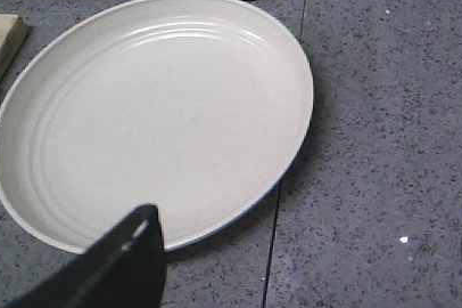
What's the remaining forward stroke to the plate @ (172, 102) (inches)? 10.0 in in the pointing direction.
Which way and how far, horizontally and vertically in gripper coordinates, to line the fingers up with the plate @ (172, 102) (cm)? Move the gripper 9.8 cm to the left and 7.3 cm down.
